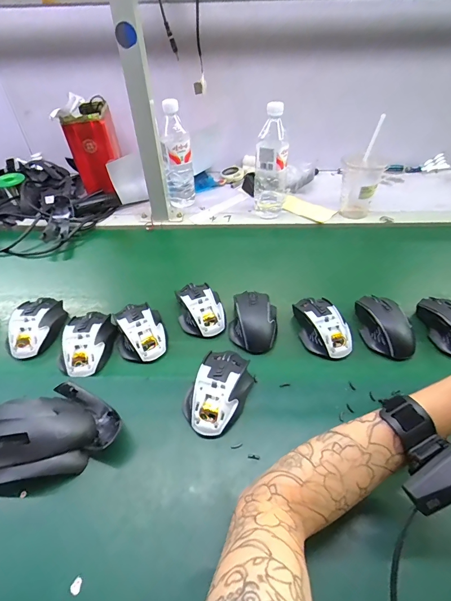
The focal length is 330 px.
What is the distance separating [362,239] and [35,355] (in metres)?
0.674

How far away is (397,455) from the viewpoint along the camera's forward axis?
31.2 cm

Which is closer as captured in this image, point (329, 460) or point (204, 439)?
point (329, 460)

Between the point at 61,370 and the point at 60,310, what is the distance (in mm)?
128

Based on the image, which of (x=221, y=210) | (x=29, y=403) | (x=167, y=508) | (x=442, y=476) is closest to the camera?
(x=442, y=476)

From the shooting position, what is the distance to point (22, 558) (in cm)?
32.6

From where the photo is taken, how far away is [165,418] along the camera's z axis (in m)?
0.423

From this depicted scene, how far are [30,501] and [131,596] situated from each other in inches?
5.75

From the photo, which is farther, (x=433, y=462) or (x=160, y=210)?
(x=160, y=210)

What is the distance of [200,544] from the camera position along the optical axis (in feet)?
1.102

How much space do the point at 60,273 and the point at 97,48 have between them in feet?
1.958

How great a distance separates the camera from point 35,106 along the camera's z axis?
2.911ft

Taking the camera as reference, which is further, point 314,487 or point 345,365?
point 345,365

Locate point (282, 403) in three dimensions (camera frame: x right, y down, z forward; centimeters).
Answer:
(7.5, 13.7, 44.6)

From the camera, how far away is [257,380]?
463 mm

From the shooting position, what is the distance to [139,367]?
48.6 cm

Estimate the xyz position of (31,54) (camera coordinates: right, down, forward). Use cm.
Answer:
(-47.4, -60.1, 81.9)

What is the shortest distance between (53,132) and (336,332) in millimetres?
920

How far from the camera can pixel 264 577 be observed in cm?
21.1

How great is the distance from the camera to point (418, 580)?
300 millimetres

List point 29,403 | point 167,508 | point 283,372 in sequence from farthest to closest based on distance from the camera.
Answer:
point 283,372 > point 29,403 > point 167,508

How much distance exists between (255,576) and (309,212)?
76.3 cm

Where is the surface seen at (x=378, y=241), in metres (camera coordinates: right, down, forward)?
(0.337, -0.130, 0.737)
